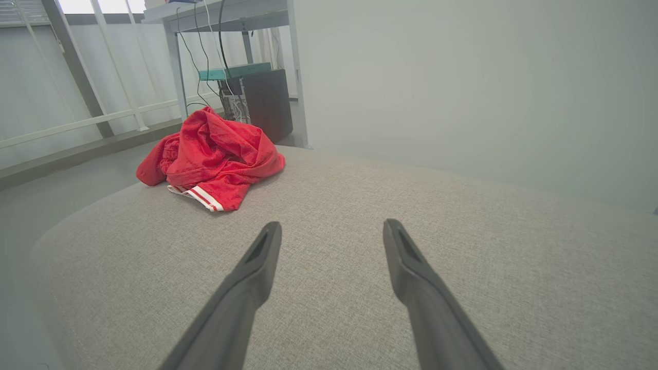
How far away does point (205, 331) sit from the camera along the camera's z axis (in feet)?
0.196

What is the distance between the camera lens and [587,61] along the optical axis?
46.7 centimetres

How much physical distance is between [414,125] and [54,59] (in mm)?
2423

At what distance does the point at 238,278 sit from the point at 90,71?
8.839ft

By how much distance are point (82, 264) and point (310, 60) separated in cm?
79.2

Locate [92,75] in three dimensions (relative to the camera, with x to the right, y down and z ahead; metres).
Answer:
(-1.793, -0.998, 1.846)

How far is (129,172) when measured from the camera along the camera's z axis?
163.7cm

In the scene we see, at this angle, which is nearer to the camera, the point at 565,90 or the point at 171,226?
the point at 171,226

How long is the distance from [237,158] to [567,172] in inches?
28.20

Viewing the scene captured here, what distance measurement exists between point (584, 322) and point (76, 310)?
46.0 centimetres

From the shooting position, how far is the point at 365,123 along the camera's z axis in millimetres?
812

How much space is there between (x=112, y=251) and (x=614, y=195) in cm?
93.7

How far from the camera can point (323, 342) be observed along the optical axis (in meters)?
0.189

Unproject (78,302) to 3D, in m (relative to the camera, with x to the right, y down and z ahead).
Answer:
(-0.268, 0.104, 0.261)

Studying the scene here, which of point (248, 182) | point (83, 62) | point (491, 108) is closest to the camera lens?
point (248, 182)

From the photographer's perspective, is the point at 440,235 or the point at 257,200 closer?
the point at 440,235

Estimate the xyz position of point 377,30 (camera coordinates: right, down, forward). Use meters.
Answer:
(0.128, -0.467, 0.663)

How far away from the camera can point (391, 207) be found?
322 mm

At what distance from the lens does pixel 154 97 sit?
2326mm

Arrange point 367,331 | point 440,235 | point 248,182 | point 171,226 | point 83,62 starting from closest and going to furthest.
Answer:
point 367,331 → point 440,235 → point 171,226 → point 248,182 → point 83,62

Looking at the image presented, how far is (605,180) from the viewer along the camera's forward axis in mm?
532

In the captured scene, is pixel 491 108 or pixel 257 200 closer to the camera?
pixel 257 200

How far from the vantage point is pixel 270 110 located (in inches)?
70.68
